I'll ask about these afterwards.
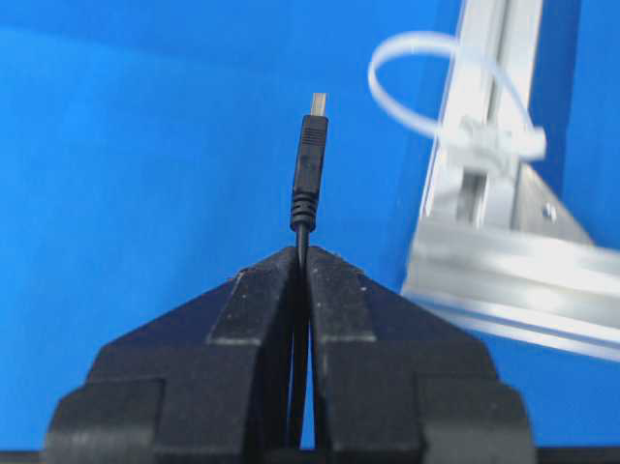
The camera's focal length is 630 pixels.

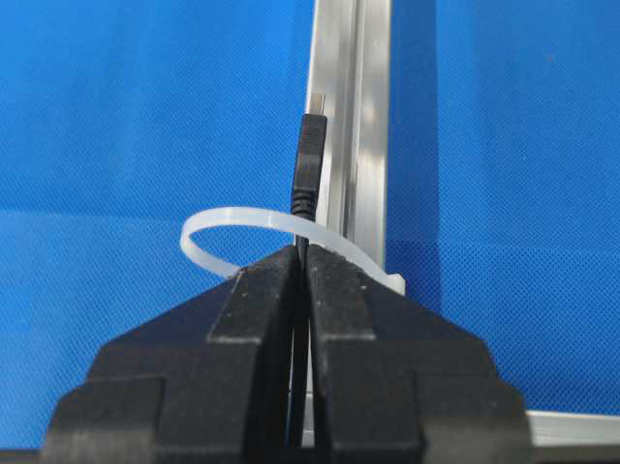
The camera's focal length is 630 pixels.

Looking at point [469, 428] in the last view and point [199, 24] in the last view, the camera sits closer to point [469, 428] in the last view.
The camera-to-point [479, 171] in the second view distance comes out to 24.2 cm.
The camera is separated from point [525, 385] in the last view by 20.7 cm.
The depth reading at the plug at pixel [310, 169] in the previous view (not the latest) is 16.6 cm.
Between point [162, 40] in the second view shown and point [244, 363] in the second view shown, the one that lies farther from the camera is point [162, 40] in the second view shown.
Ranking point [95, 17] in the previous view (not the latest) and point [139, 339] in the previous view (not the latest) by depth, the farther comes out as point [95, 17] in the previous view (not the latest).
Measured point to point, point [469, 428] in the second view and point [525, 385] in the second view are 15.3 cm apart.
